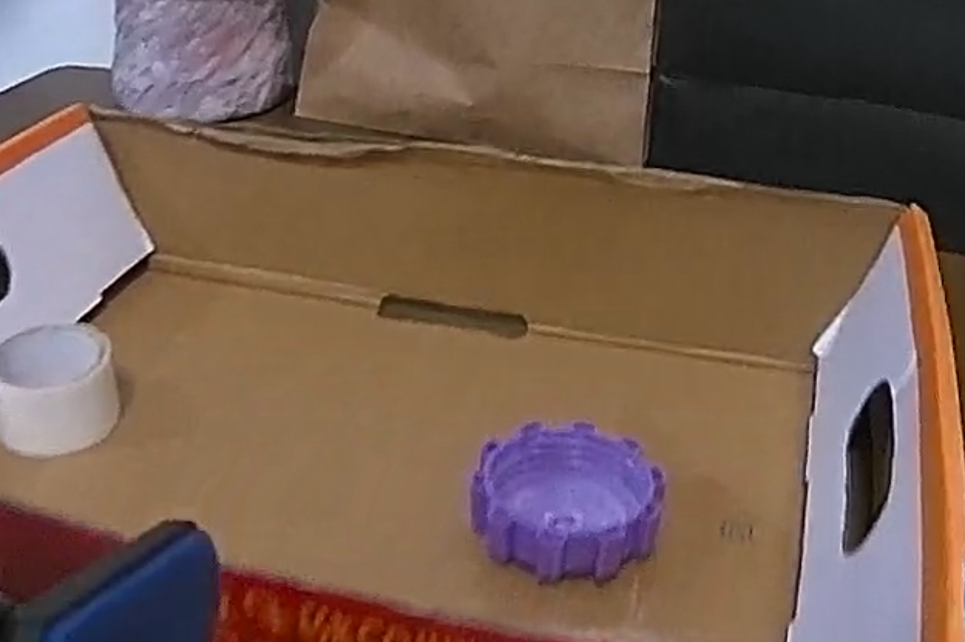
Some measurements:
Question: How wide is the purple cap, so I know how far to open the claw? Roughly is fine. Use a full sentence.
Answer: The real-world width of the purple cap is close to 5 cm.

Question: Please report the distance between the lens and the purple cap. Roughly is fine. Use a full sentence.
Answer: Relative to the camera, the purple cap sits at a depth of 32 cm.

